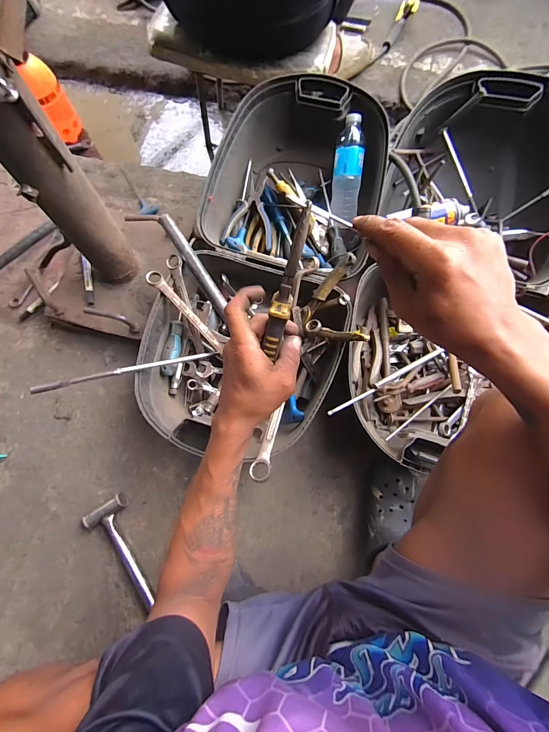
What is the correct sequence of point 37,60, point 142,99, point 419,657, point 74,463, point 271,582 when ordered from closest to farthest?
point 419,657 < point 271,582 < point 74,463 < point 37,60 < point 142,99

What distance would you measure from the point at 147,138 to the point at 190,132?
174 millimetres

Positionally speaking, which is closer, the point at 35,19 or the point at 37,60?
the point at 37,60

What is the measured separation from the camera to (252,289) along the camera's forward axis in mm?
321

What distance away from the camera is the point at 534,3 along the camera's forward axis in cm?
121.5

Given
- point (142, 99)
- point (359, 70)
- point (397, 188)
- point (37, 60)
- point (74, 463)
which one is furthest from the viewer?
point (142, 99)

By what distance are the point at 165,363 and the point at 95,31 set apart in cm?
152.3

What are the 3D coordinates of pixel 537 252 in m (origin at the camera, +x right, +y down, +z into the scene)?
(0.578, -0.249, 0.690)

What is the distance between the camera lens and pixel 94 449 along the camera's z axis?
0.661 metres

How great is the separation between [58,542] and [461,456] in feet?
2.334

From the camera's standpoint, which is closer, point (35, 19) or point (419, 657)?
point (419, 657)

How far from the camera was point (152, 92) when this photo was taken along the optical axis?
1.213m

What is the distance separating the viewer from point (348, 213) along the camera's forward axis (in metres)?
0.708

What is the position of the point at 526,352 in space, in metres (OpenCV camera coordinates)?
(0.178, -0.010, 0.222)

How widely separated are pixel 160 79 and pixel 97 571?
5.270ft

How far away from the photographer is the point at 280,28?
736 millimetres

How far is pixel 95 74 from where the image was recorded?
122.4 centimetres

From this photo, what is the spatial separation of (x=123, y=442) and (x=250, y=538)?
0.328 m

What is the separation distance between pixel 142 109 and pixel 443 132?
1.129 metres

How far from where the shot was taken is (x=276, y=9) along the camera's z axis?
709 millimetres

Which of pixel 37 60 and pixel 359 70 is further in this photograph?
pixel 359 70

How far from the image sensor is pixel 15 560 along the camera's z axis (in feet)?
1.960

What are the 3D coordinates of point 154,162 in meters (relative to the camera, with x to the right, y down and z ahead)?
(-0.436, -0.743, 1.147)
